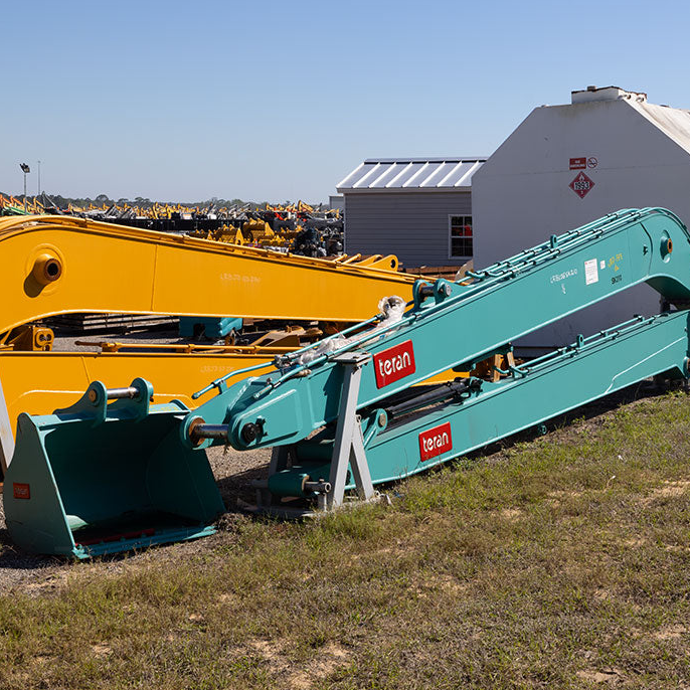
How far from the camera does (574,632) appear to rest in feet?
14.9

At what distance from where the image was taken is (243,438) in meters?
6.04

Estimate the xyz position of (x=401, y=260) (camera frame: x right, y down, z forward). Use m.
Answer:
(1.45, -2.17, 25.10)

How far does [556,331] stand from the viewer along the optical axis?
1249cm

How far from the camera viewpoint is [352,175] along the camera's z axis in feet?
85.6

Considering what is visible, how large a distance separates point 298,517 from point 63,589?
1674mm

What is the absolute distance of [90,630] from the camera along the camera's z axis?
4.81m

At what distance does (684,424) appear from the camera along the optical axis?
29.4 feet

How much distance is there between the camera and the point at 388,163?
26.9m

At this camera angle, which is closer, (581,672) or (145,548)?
(581,672)

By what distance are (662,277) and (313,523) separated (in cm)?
517

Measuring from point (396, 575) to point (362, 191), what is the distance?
20.4 m

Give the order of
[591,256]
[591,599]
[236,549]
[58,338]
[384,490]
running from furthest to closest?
[58,338] → [591,256] → [384,490] → [236,549] → [591,599]

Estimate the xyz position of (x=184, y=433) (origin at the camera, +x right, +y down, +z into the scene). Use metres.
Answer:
(-1.01, 0.55, 6.21)

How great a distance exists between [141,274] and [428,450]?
2.96 m

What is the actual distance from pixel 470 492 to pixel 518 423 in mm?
1326

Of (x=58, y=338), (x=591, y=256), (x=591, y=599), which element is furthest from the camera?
(x=58, y=338)

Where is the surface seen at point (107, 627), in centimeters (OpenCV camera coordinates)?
(-117, 138, 485)

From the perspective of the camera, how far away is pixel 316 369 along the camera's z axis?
6.61 metres

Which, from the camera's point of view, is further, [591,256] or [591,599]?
[591,256]

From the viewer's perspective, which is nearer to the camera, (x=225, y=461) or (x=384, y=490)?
(x=384, y=490)

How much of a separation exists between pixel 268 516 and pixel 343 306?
414cm

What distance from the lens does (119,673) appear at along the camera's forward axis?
4.34 meters
